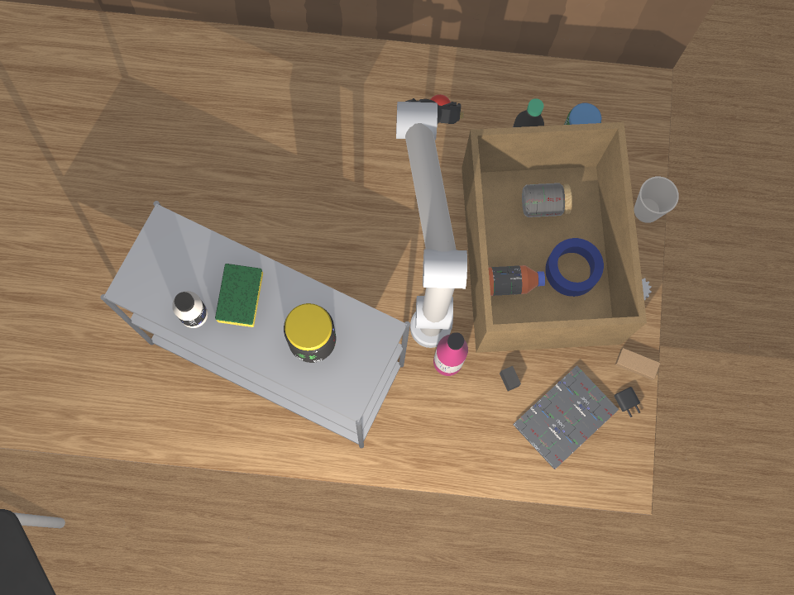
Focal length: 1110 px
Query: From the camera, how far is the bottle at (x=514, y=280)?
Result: 2.24 meters
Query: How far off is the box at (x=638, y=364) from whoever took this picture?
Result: 2.25 meters
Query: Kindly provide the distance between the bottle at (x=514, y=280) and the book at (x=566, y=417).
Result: 0.30 meters
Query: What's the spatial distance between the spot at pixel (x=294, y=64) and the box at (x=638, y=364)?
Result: 0.97 meters
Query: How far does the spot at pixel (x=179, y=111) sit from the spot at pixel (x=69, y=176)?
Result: 0.27 meters
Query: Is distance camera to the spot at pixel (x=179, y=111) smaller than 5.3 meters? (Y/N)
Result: Y
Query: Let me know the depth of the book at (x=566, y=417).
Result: 2.23 meters
